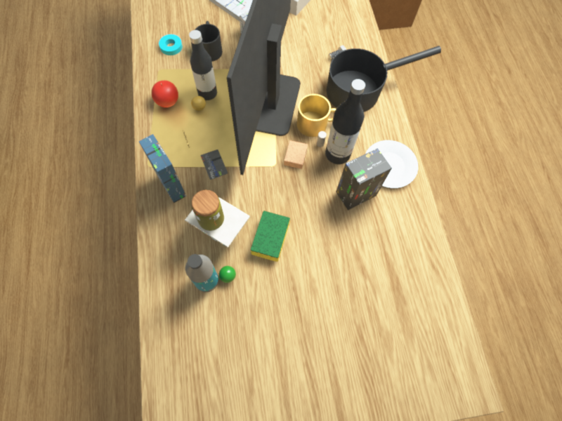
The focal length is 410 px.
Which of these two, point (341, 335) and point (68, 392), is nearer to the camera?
point (341, 335)

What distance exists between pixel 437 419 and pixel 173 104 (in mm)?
1083

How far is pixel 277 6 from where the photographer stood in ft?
3.454

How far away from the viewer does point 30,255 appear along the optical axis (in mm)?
1871

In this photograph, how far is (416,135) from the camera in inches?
85.38

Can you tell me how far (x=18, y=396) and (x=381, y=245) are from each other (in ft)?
5.127

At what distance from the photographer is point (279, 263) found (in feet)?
3.531

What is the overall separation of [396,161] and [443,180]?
994 mm

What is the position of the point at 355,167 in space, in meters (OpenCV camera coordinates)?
(0.182, -0.105, 1.004)

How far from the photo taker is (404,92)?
227.2cm

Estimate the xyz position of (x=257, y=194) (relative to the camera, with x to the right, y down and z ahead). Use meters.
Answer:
(-0.066, -0.046, 1.151)

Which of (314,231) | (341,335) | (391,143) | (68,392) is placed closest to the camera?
(341,335)

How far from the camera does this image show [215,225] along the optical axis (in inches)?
38.71

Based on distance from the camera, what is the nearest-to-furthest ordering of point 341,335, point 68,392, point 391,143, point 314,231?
point 341,335 → point 314,231 → point 391,143 → point 68,392

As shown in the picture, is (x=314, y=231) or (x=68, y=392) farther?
(x=68, y=392)

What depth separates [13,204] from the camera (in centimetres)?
196.3

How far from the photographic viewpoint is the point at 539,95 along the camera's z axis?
228.9 cm

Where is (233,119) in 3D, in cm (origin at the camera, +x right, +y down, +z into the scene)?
(-9.7, -18.7, 84.9)

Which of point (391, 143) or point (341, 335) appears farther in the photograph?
point (391, 143)

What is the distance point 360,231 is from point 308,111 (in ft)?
1.331

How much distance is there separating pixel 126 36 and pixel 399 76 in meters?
1.574

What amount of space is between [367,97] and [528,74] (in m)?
1.685

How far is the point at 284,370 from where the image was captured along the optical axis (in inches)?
38.46
